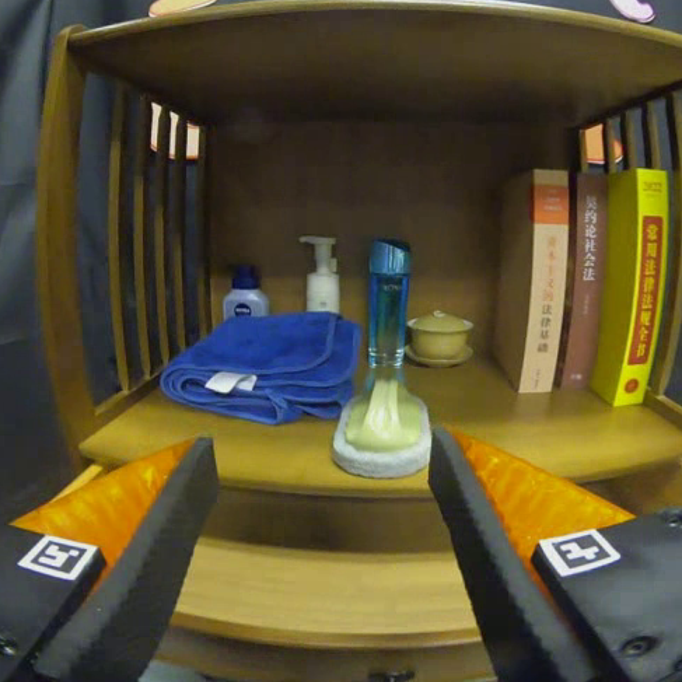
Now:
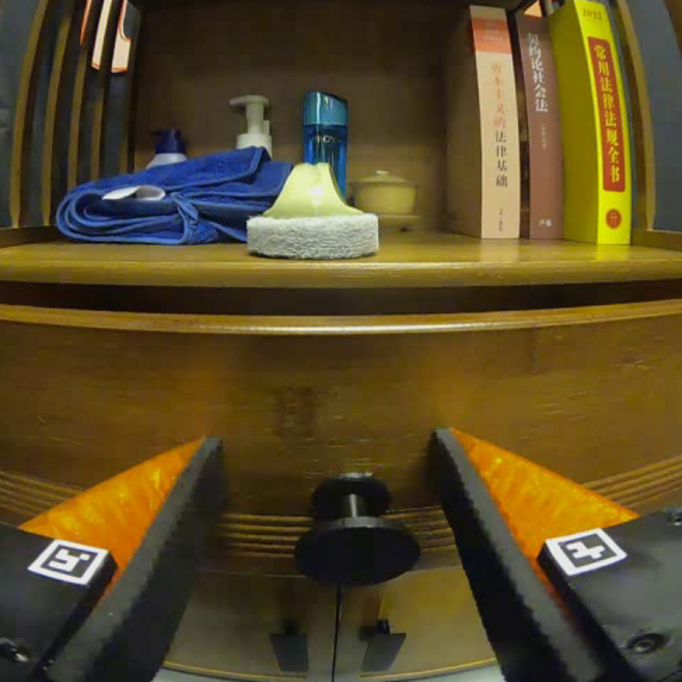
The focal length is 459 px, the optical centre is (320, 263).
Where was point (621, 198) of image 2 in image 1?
[641, 369]
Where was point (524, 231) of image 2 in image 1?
[556, 383]
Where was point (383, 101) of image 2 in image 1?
[442, 232]
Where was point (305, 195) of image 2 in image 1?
[377, 424]
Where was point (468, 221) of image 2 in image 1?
[510, 361]
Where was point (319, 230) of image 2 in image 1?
[387, 463]
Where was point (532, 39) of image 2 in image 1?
[590, 203]
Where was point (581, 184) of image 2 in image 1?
[611, 351]
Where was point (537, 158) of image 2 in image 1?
[577, 323]
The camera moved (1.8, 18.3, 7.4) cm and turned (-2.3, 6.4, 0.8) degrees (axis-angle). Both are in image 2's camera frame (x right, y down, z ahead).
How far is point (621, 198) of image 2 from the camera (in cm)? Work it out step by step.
Same point in image 1: (641, 369)
Lens distortion: too large to triangulate
Depth ~ 37.0 cm
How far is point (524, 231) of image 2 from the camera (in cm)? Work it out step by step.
Same point in image 1: (556, 383)
Lens distortion: too large to triangulate
Depth ~ 45.1 cm
